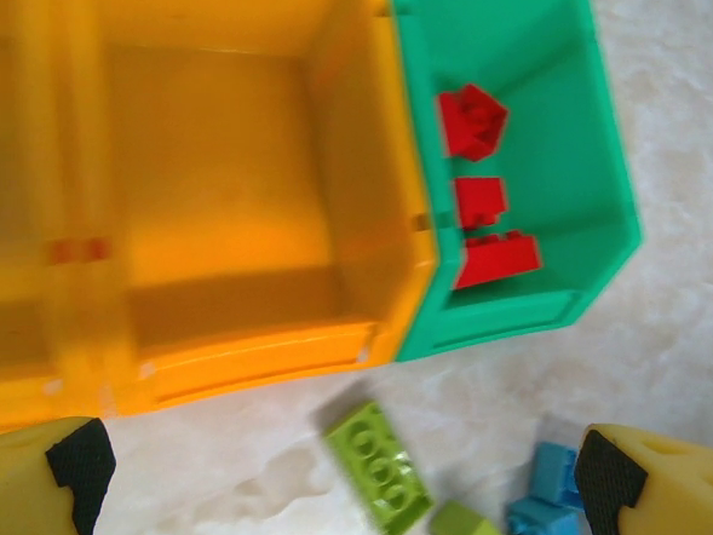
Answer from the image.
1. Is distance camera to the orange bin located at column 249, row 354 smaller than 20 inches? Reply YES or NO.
YES
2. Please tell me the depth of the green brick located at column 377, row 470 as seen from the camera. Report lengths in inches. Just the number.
9.3
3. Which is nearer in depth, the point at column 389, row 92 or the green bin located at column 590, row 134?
point at column 389, row 92
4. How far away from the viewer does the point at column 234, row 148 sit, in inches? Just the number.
9.3
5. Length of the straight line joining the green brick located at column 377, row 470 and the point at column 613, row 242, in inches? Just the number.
6.5
